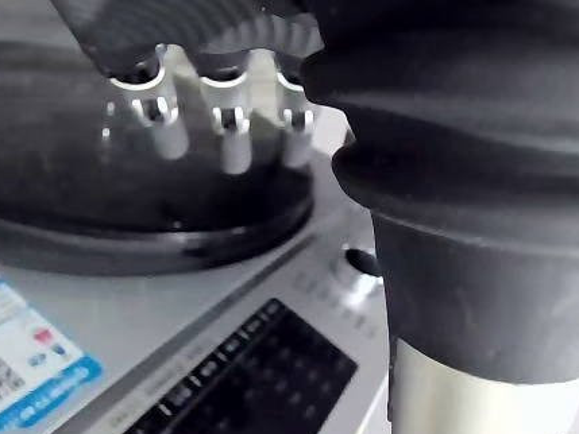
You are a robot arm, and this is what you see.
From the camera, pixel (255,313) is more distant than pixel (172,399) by 0.07 m.
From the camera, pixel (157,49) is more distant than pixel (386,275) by 0.06 m.
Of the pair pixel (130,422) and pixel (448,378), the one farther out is pixel (130,422).
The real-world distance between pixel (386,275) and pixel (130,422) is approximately 0.18 m.
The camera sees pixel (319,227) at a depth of 0.39 m.
